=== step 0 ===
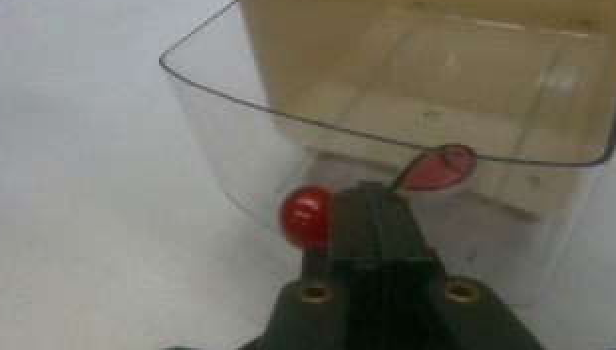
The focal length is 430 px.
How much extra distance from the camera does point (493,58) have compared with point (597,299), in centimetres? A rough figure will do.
approximately 7 cm

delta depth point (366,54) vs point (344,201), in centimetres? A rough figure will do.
approximately 13 cm

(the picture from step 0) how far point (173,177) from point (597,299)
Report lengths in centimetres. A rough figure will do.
approximately 19 cm

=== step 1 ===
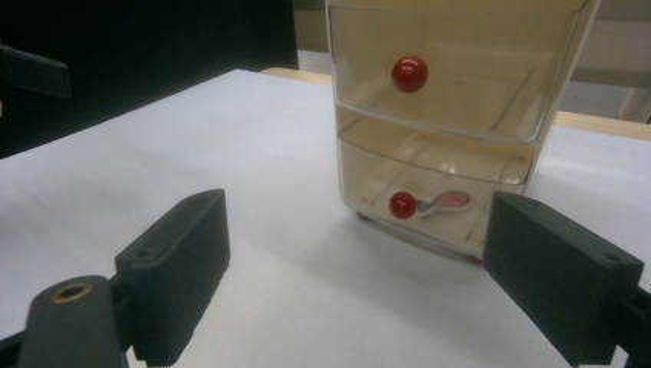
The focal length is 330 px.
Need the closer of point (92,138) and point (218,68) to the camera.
point (92,138)

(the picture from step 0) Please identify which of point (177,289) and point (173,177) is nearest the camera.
point (177,289)

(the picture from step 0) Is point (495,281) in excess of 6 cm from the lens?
yes

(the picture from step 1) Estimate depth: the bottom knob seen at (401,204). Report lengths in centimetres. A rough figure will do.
approximately 20 cm

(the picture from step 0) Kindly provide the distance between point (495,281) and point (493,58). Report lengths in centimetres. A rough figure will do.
approximately 13 cm

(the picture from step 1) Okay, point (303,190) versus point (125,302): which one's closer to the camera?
point (125,302)

